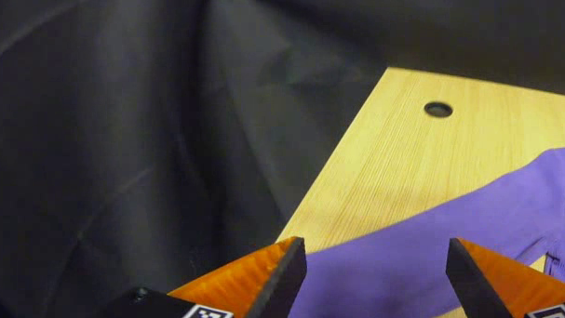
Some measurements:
is the camera less than 20 cm away from point (378, 172)
Format: JSON
Answer:
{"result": false}
Work out how far the wooden table at (375, 165) is from the camera's viewpoint. I need it in centimetres. Roughly is fine. Format: JSON
Answer:
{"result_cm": 44}
Which of point (349, 109) or point (496, 90) is the shorter distance from the camera? Format: JSON
Answer:
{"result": "point (496, 90)"}
What's the camera depth reading for point (546, 35), in centimetres? Roughly is fine. Format: JSON
Answer:
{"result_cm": 34}
Estimate the distance from the camera to point (160, 149). I need it in centimetres. Roughly is fine. Format: JSON
Answer:
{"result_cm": 62}
